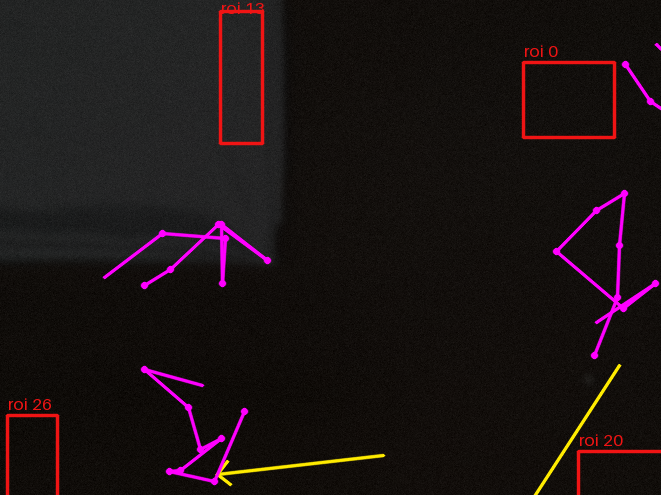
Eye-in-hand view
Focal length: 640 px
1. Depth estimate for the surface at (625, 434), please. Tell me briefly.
It's 23.1in away.
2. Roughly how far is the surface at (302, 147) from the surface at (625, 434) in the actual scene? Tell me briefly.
Somewhere around 16.2in.
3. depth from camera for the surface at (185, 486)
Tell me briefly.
24.4in, roughly.
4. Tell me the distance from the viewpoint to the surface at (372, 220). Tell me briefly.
It's about 23.4in away.
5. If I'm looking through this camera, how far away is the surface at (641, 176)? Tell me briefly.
22.6in from the camera.
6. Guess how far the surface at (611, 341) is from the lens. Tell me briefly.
23.0in.
